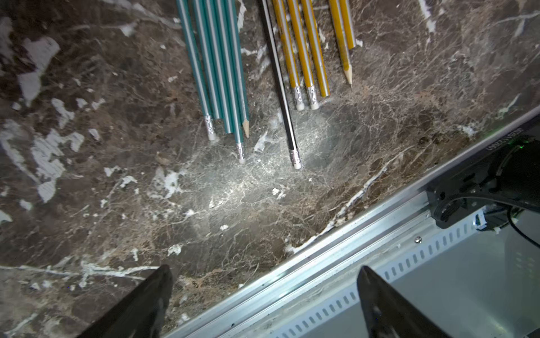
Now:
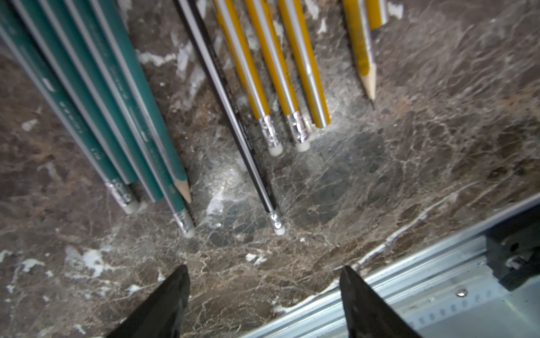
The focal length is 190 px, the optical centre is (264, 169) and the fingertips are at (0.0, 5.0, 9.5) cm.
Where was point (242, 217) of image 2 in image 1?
[275, 156]
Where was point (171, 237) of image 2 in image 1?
[227, 167]
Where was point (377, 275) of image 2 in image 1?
[359, 219]
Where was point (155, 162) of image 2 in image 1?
[236, 106]
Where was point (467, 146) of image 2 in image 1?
[403, 120]
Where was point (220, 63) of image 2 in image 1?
[278, 57]
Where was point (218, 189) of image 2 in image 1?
[264, 132]
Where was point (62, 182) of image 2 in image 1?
[175, 117]
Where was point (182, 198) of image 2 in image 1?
[244, 135]
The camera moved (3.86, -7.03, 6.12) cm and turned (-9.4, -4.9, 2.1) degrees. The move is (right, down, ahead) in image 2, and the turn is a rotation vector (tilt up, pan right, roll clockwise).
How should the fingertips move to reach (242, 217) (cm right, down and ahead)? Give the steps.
In image 1: (275, 156)
Lens distortion: small
Corrected for the turn = (275, 156) rotated by (9.4, 4.9, -2.1) degrees = (291, 123)
Disparity in y = 123 - 217 = -94 px
Pixels from centre = 123 - 169 = -46 px
Depth = (focal length * move down - pixels from centre * move ahead) / disparity = (190 * (-7.03) - (-46) * 6.12) / (-94) = (-1335.7 - (-281.52)) / (-94) = -1054.18 / (-94) = 11.2 cm
Right of the camera ≈ -1.3 cm
Down from the camera ≈ 2.7 cm
From the fingertips = (right, down, depth) - fingertips = (-1.3, 2.7, 11.2) - (0.0, 5.0, 9.5) = (-1.3, -2.3, 1.7) cm
Between the fingers? no
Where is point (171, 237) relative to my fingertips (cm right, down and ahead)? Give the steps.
In image 1: (227, 167)
Lens distortion: small
Corrected for the turn = (227, 167) rotated by (9.4, 4.9, -2.1) degrees = (243, 137)
Disparity in y = 137 - 237 = -100 px
Pixels from centre = 137 - 169 = -32 px
Depth = (focal length * move down - pixels from centre * move ahead) / disparity = (190 * (-7.03) - (-32) * 6.12) / (-100) = (-1335.7 - (-195.84)) / (-100) = -1139.86 / (-100) = 11.4 cm
Right of the camera ≈ -5.6 cm
Down from the camera ≈ 3.8 cm
From the fingertips = (right, down, depth) - fingertips = (-5.6, 3.8, 11.4) - (0.0, 5.0, 9.5) = (-5.6, -1.2, 1.9) cm
Between the fingers? no
